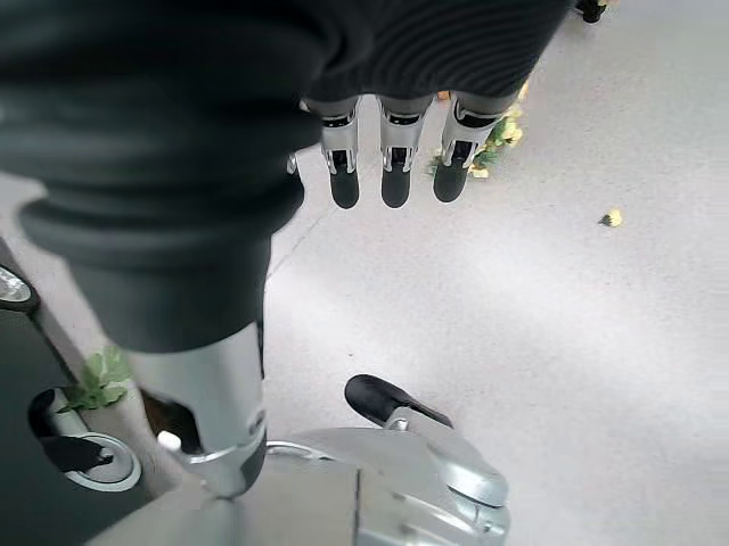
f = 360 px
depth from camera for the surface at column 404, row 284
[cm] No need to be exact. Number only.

66

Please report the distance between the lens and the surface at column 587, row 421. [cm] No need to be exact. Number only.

55

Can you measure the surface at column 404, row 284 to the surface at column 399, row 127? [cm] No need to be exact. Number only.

51

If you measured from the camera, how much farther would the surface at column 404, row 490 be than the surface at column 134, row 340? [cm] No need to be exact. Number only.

12

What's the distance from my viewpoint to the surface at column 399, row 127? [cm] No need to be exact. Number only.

15

